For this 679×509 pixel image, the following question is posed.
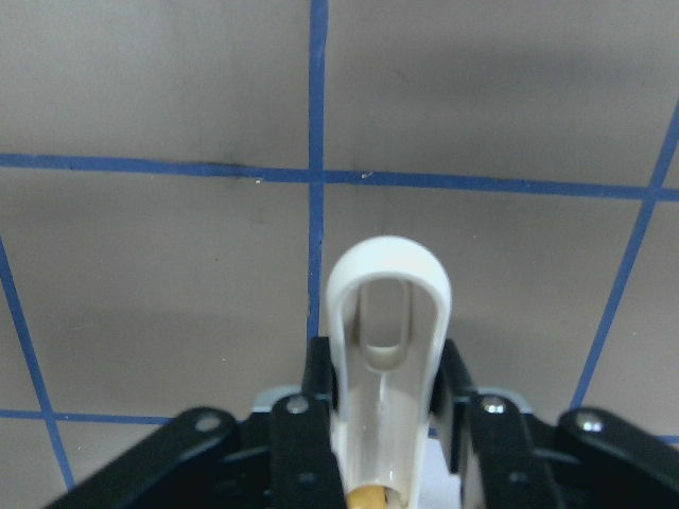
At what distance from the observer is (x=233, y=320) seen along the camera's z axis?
15.00 inches

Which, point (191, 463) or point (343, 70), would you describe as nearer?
point (191, 463)

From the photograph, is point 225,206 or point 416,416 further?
point 225,206

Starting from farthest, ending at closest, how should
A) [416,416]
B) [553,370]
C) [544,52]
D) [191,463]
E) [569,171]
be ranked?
[553,370] > [569,171] > [544,52] > [416,416] > [191,463]

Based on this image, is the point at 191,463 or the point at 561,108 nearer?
the point at 191,463

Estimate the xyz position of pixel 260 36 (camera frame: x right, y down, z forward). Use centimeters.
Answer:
(-5.1, -13.2, 29.8)

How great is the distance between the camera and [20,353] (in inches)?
15.74

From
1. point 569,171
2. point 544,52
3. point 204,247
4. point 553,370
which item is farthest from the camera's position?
point 553,370

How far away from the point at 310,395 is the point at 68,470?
451 millimetres

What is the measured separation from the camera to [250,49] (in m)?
0.302

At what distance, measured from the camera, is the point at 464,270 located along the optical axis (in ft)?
1.187

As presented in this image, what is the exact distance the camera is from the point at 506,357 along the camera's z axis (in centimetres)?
39.4

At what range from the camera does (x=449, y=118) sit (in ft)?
1.039

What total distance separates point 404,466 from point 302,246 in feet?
0.686

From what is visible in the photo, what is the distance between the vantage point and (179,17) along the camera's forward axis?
0.296 meters

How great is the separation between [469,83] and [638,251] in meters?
0.178

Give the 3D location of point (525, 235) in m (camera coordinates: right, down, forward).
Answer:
(0.129, -0.012, 0.350)

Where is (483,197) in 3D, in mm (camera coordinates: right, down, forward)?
(96, -38, 338)

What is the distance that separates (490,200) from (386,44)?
0.411 ft

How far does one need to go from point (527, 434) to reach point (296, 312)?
11.47 inches

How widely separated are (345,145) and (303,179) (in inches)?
1.44

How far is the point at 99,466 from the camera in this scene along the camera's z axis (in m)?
0.447

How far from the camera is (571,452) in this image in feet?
0.337
